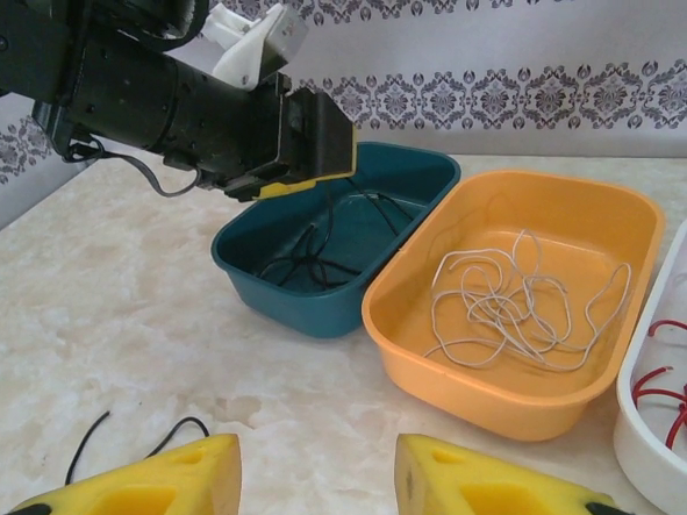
The gap from the gripper tips to the orange bin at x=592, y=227 is around forty centimetres.
